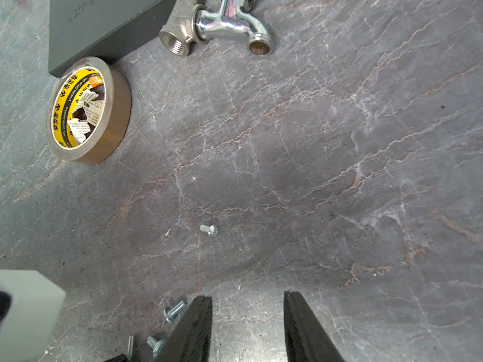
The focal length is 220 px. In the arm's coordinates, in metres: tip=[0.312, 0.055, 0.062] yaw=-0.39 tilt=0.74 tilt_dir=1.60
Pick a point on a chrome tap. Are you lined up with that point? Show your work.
Chrome tap: pixel (194, 25)
Spot straight below the gripper: (277, 285)
Offset right in the picture ~ -0.059 m
Offset up in the picture ~ 0.189 m
Picture right, in the arm's axes = (cos(yaw), sin(yaw)) = (cos(-0.39), sin(-0.39)) = (0.925, -0.380)
Picture up, in the arm's axes = (-sin(yaw), cos(yaw)) = (0.380, 0.925)
Move = offset right * picture right + offset up * picture up = -0.059 * (0.925, -0.380) + 0.189 * (0.380, 0.925) = (0.017, 0.197) m
Target = tip + move = (0.312, 0.055) + (0.017, 0.197) = (0.329, 0.252) m
Distance to move = sqrt(0.017**2 + 0.197**2) = 0.198 m
Lined up (within 0.02 m)? 0.198 >= 0.02, so no
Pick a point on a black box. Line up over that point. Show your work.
Black box: pixel (101, 29)
Spot straight below the gripper: (277, 285)
Offset right in the picture ~ -0.165 m
Offset up in the picture ~ 0.218 m
Picture right, in the arm's axes = (cos(yaw), sin(yaw)) = (cos(-0.39), sin(-0.39)) = (0.925, -0.380)
Picture up, in the arm's axes = (-sin(yaw), cos(yaw)) = (0.380, 0.925)
Move = offset right * picture right + offset up * picture up = -0.165 * (0.925, -0.380) + 0.218 * (0.380, 0.925) = (-0.070, 0.264) m
Target = tip + move = (0.312, 0.055) + (-0.070, 0.264) = (0.242, 0.319) m
Distance to move = sqrt((-0.070)**2 + 0.264**2) = 0.273 m
Already lined up (within 0.02 m)? 0.273 >= 0.02, so no
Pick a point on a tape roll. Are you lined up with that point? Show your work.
Tape roll: pixel (88, 147)
Spot straight below the gripper: (277, 285)
Offset right in the picture ~ -0.174 m
Offset up in the picture ~ 0.105 m
Picture right, in the arm's axes = (cos(yaw), sin(yaw)) = (cos(-0.39), sin(-0.39)) = (0.925, -0.380)
Picture up, in the arm's axes = (-sin(yaw), cos(yaw)) = (0.380, 0.925)
Move = offset right * picture right + offset up * picture up = -0.174 * (0.925, -0.380) + 0.105 * (0.380, 0.925) = (-0.121, 0.163) m
Target = tip + move = (0.312, 0.055) + (-0.121, 0.163) = (0.191, 0.218) m
Distance to move = sqrt((-0.121)**2 + 0.163**2) = 0.203 m
Lined up (within 0.02 m)? 0.203 >= 0.02, so no
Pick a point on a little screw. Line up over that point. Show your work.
Little screw: pixel (153, 344)
Spot straight below the gripper: (277, 285)
Offset right in the picture ~ -0.099 m
Offset up in the picture ~ -0.048 m
Picture right, in the arm's axes = (cos(yaw), sin(yaw)) = (cos(-0.39), sin(-0.39)) = (0.925, -0.380)
Picture up, in the arm's axes = (-sin(yaw), cos(yaw)) = (0.380, 0.925)
Move = offset right * picture right + offset up * picture up = -0.099 * (0.925, -0.380) + (-0.048) * (0.380, 0.925) = (-0.110, -0.007) m
Target = tip + move = (0.312, 0.055) + (-0.110, -0.007) = (0.202, 0.048) m
Distance to move = sqrt((-0.110)**2 + (-0.007)**2) = 0.110 m
Already lined up (within 0.02 m)? 0.110 >= 0.02, so no
